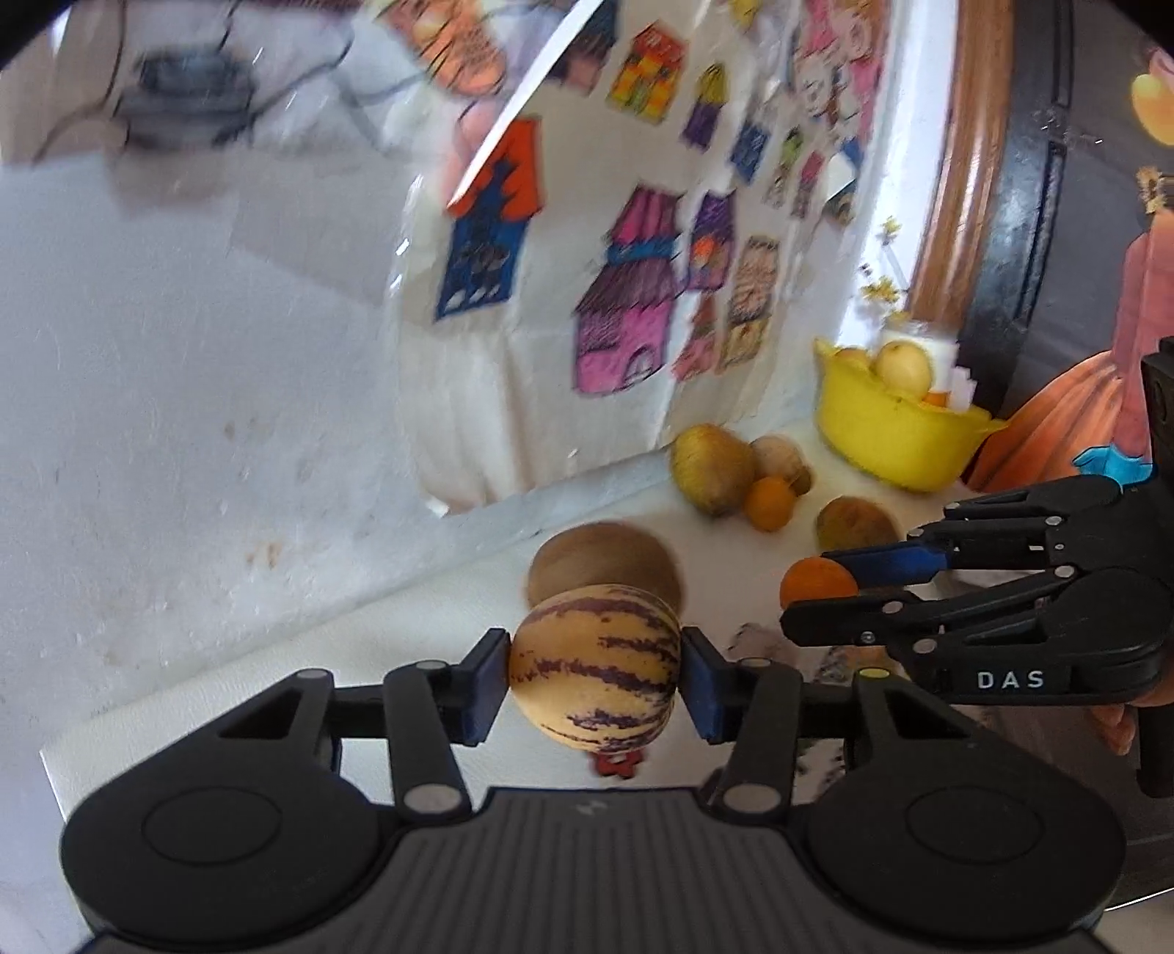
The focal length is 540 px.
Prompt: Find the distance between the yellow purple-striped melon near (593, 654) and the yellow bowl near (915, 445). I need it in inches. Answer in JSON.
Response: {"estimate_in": 17.0}

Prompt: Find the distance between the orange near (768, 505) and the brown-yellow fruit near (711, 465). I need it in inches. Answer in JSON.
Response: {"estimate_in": 1.9}

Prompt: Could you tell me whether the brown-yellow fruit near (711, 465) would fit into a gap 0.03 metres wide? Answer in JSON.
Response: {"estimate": false}

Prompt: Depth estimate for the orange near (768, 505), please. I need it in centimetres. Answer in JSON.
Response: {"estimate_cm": 34.0}

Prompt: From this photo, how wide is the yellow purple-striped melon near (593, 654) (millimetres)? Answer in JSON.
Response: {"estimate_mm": 41}

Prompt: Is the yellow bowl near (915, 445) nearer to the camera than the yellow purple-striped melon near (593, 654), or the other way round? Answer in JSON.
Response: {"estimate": "yellow purple-striped melon"}

